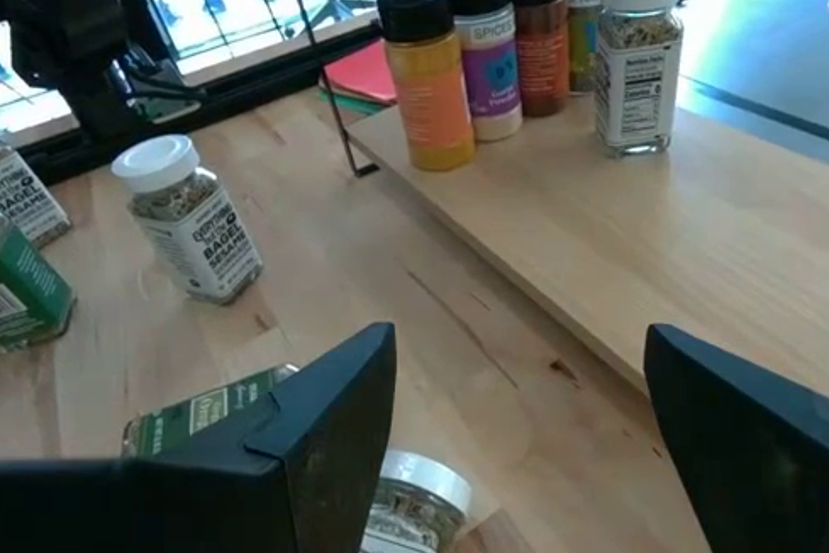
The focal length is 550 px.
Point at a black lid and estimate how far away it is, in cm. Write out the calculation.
Pixel: (416, 14)
Endpoints: (381, 19), (447, 6)
Span in pixels = sqrt((447 - 381)^2 + (19 - 6)^2) = 67 px
Real span ≈ 3.9 cm
Depth = focal length * real span / span in pixels = 550 * 3.9 / 67 = 32.0 cm
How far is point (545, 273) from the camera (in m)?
0.29
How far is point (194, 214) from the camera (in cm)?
32.8
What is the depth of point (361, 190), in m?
0.46
